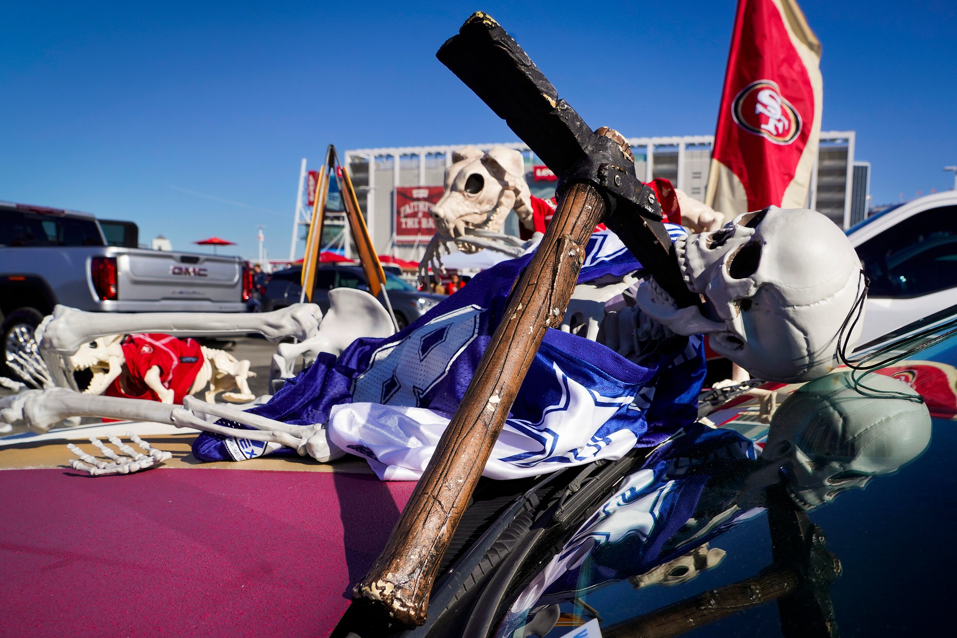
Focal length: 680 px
Operator: Which of the white skull seen at 767,292 or the skeleton leg bone seen at 174,324 is the shorter distance from the camera?
Robot: the white skull
Operator: Please identify which of the spot at 809,229 and the spot at 493,166 is nearest the camera.
Robot: the spot at 809,229
Operator: Say whether the spot at 833,268 sits closer to the lens than the spot at 741,86 does.
Robot: yes
Operator: The skeleton leg bone seen at 174,324 and the white skull seen at 767,292: distance?
Robot: 83.1 centimetres
